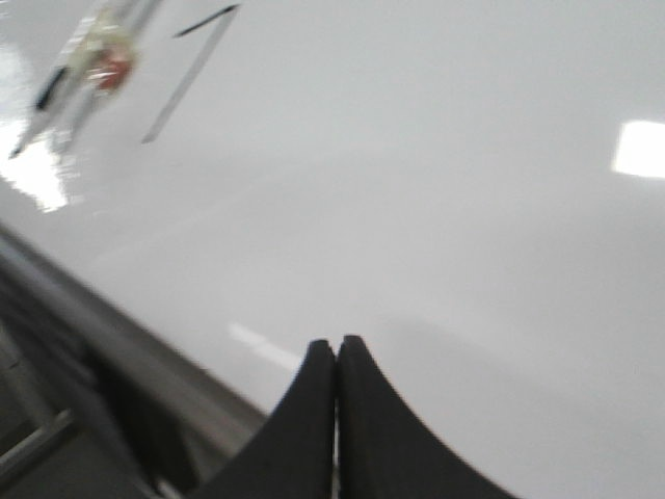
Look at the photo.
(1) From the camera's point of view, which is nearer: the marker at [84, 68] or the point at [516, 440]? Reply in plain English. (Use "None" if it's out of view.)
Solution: The nearer one is the point at [516, 440].
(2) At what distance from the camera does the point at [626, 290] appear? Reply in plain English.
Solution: It's 6.0 inches away.
